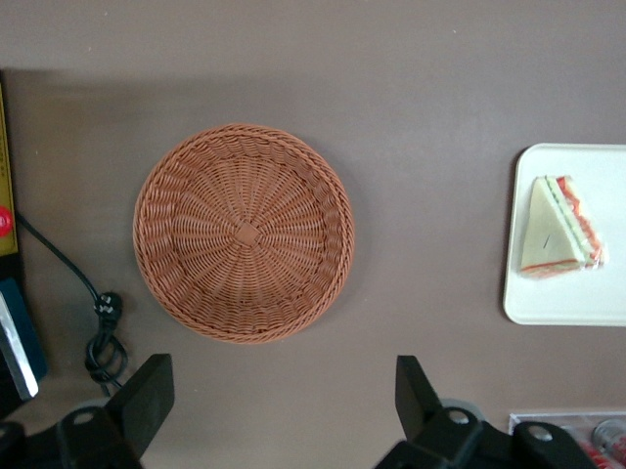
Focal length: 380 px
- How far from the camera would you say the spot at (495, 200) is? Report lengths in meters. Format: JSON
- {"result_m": 0.551}
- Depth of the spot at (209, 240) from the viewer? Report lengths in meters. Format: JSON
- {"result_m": 0.545}
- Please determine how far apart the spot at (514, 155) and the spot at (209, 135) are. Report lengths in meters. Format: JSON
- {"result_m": 0.425}
